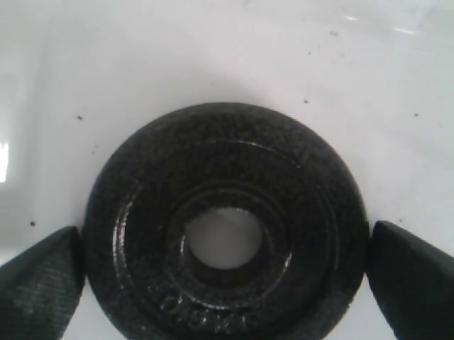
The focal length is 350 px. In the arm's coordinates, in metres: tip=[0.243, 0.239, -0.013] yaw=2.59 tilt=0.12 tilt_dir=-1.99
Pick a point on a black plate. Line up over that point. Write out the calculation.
Black plate: pixel (128, 213)
Spot straight below the gripper: (230, 253)
Gap right in the image ~ -0.029 m
Gap up in the image ~ 0.022 m
Image right, in the arm's axes = (cos(yaw), sin(yaw)) = (cos(2.59), sin(2.59)) = (-0.852, 0.524)
Image up, in the arm's axes = (-sin(yaw), cos(yaw)) = (-0.524, -0.852)
Move = gap right * image right + gap up * image up = -0.029 * (-0.852, 0.524) + 0.022 * (-0.524, -0.852) = (0.013, -0.034) m
New position = tip + move = (0.243, 0.239) + (0.013, -0.034) = (0.256, 0.205) m
Length of the move = sqrt(0.013**2 + (-0.034)**2) = 0.036 m
Lined up before the move (within 0.02 m)? 0.036 >= 0.02, so no
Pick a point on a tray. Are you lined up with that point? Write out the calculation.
Tray: pixel (213, 49)
Spot straight below the gripper: (230, 253)
Gap right in the image ~ -0.007 m
Gap up in the image ~ 0.066 m
Image right, in the arm's axes = (cos(yaw), sin(yaw)) = (cos(2.59), sin(2.59)) = (-0.852, 0.524)
Image up, in the arm's axes = (-sin(yaw), cos(yaw)) = (-0.524, -0.852)
Move = gap right * image right + gap up * image up = -0.007 * (-0.852, 0.524) + 0.066 * (-0.524, -0.852) = (-0.029, -0.060) m
New position = tip + move = (0.243, 0.239) + (-0.029, -0.060) = (0.214, 0.179) m
Length of the move = sqrt((-0.029)**2 + (-0.060)**2) = 0.067 m
Lined up (within 0.02 m)? 0.067 >= 0.02, so no
